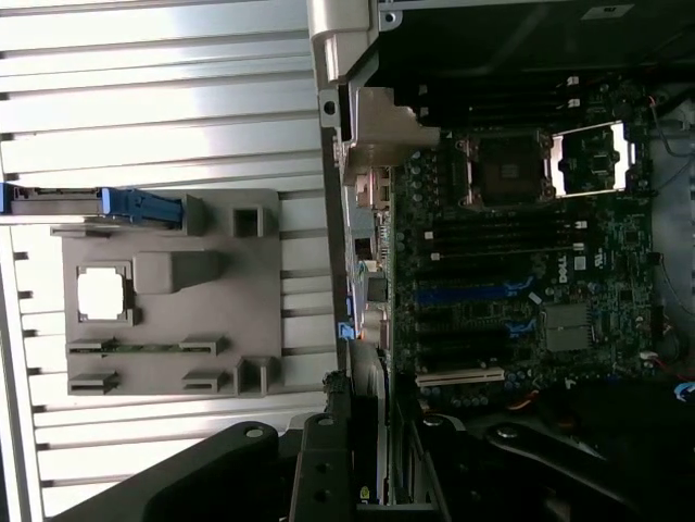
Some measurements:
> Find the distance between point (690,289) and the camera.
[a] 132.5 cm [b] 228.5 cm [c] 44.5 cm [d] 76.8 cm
c
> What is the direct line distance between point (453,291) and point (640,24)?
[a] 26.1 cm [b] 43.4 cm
a
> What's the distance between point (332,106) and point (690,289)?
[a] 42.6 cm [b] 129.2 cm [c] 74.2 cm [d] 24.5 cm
a
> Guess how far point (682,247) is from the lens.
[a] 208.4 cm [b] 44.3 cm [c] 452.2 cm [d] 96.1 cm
b
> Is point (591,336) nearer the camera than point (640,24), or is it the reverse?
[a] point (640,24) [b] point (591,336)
a
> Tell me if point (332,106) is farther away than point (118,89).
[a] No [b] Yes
a
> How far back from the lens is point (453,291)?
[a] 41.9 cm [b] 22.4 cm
a
